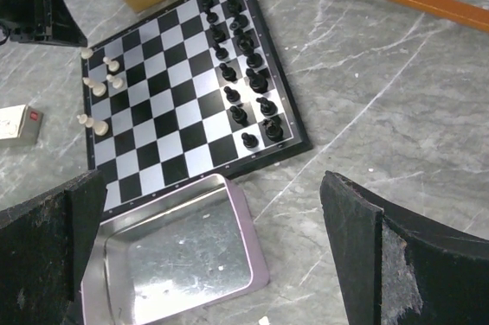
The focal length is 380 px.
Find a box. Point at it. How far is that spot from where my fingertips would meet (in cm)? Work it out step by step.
Where the fingertips would meet: at (212, 180), depth ~ 14.9 cm
Box: at (7, 126), depth ~ 56.7 cm
Forward = object depth - fingertip depth = 56.7 - 14.9 = 41.8 cm
Right of the fingertips ~ -32.7 cm
Down from the fingertips ~ -2.8 cm
Distance = sqrt(forward**2 + right**2 + down**2) = sqrt(41.8**2 + (-32.7)**2 + (-2.8)**2) = 53.1 cm
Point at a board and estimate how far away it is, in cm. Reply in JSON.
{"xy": [170, 143], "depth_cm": 45.9}
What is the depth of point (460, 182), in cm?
33.7
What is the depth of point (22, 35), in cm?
45.3
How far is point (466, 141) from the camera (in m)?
0.347
